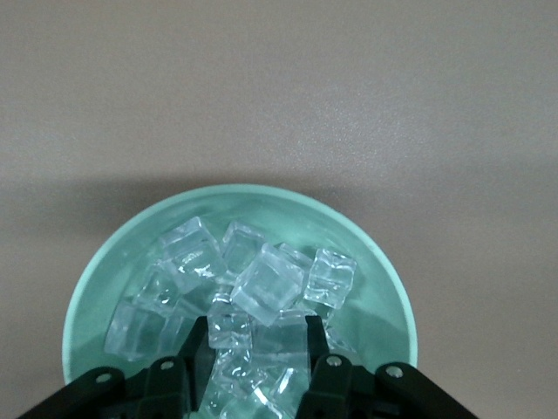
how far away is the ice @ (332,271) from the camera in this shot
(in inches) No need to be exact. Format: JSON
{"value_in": 6}

